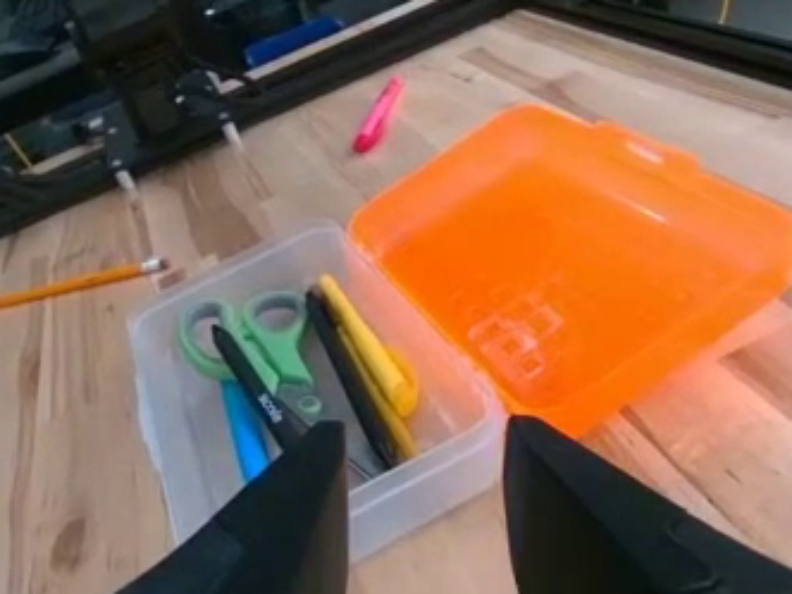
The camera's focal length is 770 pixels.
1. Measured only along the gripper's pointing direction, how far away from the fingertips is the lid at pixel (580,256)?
Looks like 27.9cm.
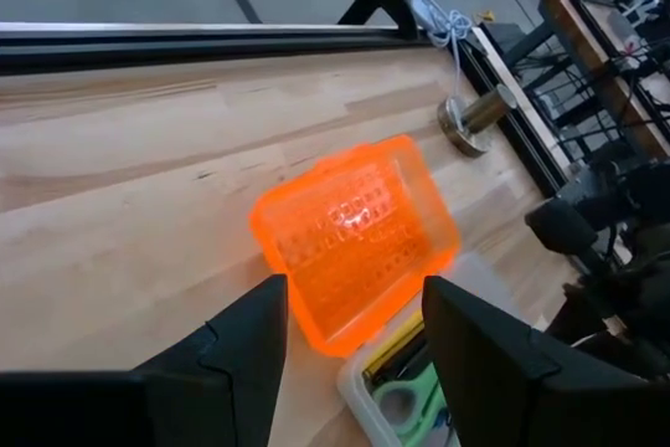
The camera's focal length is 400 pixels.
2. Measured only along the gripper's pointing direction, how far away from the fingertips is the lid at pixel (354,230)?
Looks like 25.8cm.
